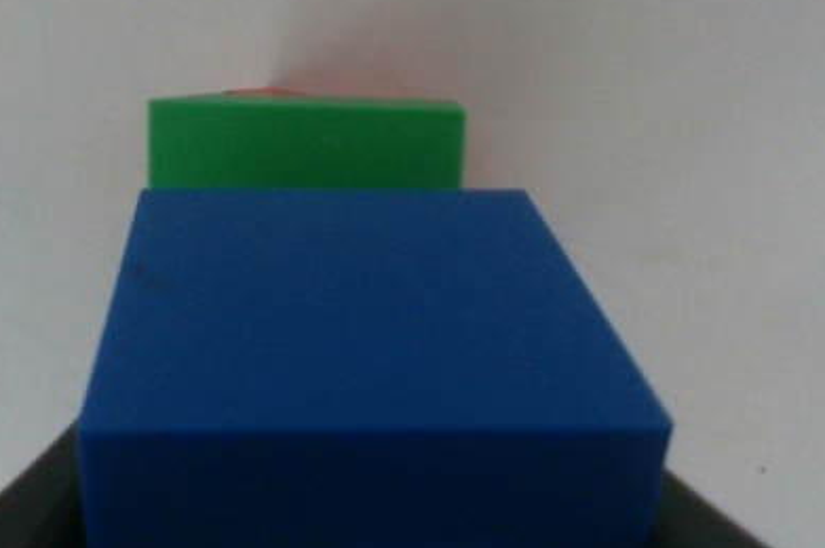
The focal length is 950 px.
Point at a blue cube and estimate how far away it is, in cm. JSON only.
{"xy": [368, 384], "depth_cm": 8.4}
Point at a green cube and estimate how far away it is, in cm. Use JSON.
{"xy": [304, 144], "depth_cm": 15.9}
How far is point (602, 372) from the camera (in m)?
0.089
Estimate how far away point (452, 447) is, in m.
0.081
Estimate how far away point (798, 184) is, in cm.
23.8
